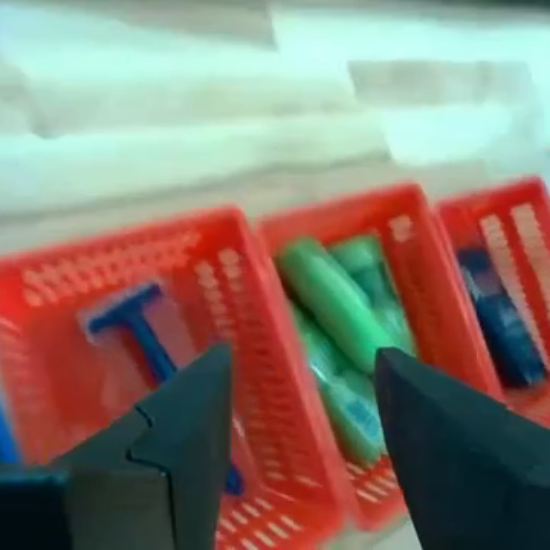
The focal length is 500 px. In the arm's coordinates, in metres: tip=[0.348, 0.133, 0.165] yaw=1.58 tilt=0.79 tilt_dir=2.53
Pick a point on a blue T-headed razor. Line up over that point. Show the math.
Blue T-headed razor: at (136, 327)
Going straight down, the gripper lands at: (110, 394)
Gap right in the image ≈ 0.008 m
Gap up in the image ≈ 0.034 m
Image right, in the arm's axes = (cos(yaw), sin(yaw)) = (cos(1.58), sin(1.58)) = (-0.009, 1.000)
Image up, in the arm's axes = (-sin(yaw), cos(yaw)) = (-1.000, -0.009)
Move = gap right × image right + gap up × image up = 0.008 × (-0.009, 1.000) + 0.034 × (-1.000, -0.009) = (-0.034, 0.008) m
Target = tip + move = (0.348, 0.133) + (-0.034, 0.008) = (0.314, 0.141) m
Length of the move = √((-0.034)² + 0.008²) = 0.035 m
Already lined up (within 0.02 m)? 0.035 ≥ 0.02, so no
